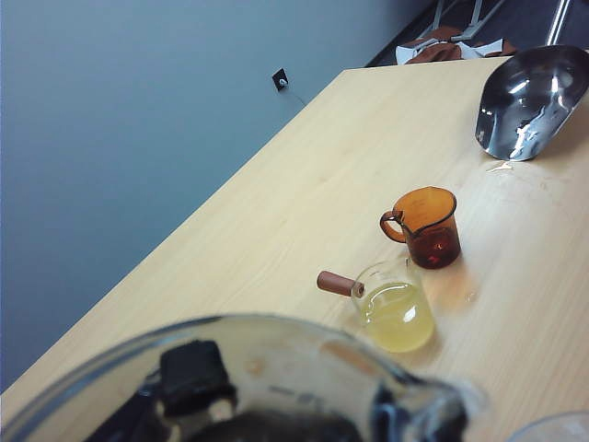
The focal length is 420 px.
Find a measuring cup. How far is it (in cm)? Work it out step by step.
Location: (424, 211)
Opposite edges: (402, 197), (458, 253)
Size in pixels = sqrt((458 - 402)^2 + (253 - 197)^2) = 79 px
Physical size: about 7.7 cm
Depth = focal length * physical size / size in pixels = 420 * 7.7 / 79 = 40.9 cm
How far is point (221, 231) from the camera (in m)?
0.609
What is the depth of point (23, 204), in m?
1.408
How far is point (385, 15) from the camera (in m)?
2.668
